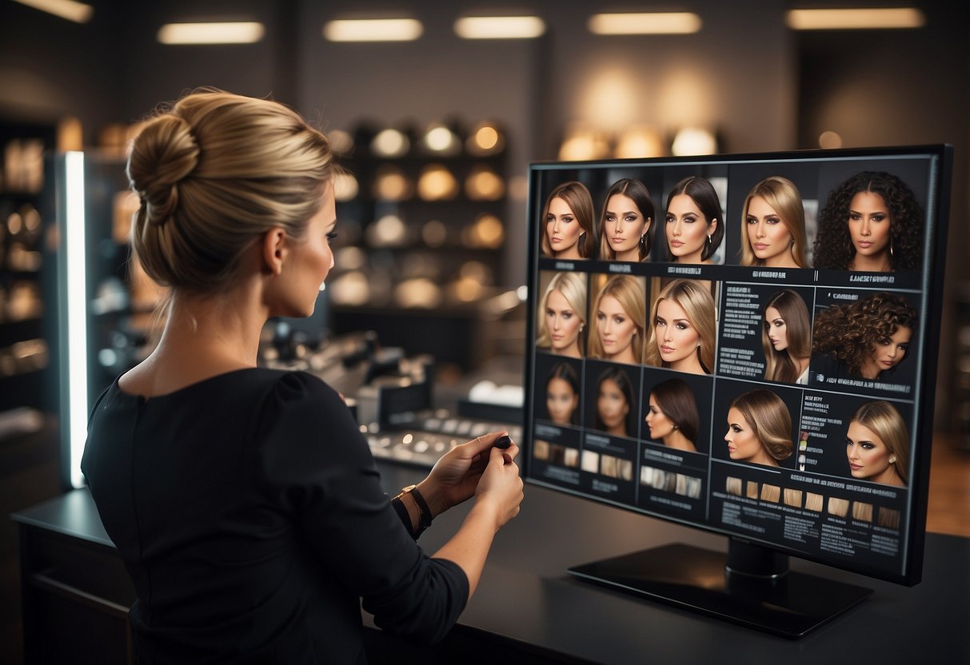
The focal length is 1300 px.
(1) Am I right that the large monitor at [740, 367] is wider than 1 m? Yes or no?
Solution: No.
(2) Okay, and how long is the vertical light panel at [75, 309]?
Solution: 0.53 m.
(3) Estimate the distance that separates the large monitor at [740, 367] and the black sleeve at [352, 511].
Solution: 0.50 m.
